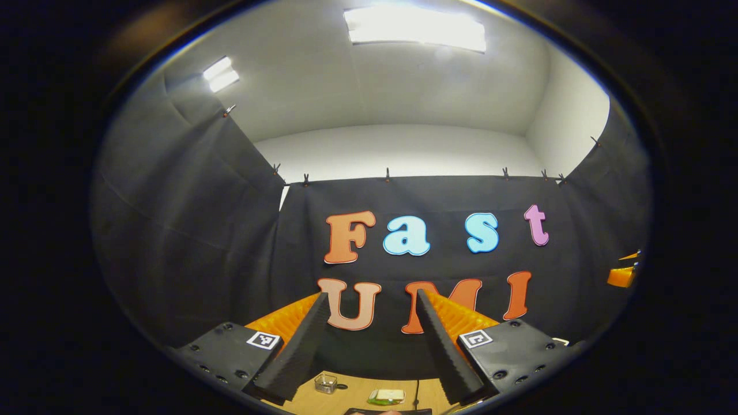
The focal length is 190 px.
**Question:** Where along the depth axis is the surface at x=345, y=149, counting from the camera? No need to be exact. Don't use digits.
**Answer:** Two hundred fifteen centimetres

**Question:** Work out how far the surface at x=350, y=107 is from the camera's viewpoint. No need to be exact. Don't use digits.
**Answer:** Two hundred seven centimetres

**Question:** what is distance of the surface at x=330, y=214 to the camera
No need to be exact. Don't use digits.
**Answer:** Eighty-nine centimetres

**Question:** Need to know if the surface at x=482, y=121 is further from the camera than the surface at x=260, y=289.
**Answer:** Yes

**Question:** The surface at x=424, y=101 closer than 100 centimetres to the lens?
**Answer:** No

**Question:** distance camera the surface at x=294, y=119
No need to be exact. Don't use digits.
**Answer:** Two hundred twenty-one centimetres

